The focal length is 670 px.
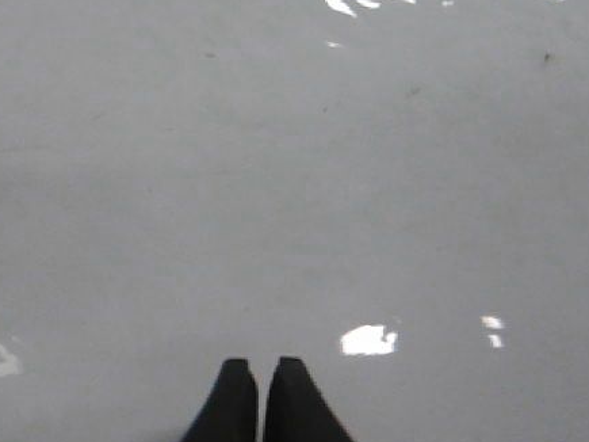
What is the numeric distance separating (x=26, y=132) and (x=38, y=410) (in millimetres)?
67

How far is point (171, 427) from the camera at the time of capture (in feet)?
0.518

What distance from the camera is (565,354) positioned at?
0.514 ft

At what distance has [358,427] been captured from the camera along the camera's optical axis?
0.157 meters

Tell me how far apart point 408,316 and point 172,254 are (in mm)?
58

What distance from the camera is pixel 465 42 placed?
16.2cm

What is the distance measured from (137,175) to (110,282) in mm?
27

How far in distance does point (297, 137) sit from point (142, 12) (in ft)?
0.163

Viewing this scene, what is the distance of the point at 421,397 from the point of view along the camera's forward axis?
0.515ft

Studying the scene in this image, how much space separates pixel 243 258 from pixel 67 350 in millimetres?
48

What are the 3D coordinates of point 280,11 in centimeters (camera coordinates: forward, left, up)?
(16.4, 0.3, 5.1)

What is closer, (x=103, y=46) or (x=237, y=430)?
(x=237, y=430)

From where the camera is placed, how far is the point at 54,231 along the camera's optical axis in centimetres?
16.1

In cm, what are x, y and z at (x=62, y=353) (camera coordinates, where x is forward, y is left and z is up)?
(15.9, 5.6, -3.2)

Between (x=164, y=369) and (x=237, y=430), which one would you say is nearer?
(x=237, y=430)

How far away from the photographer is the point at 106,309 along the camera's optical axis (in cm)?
16.0

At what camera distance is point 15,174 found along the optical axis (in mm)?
162

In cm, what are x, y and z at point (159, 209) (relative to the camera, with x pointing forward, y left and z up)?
(16.1, 3.3, 0.3)

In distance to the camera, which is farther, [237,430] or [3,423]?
[3,423]

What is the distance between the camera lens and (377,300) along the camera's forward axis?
0.520 ft

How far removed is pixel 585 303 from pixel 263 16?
3.99 inches
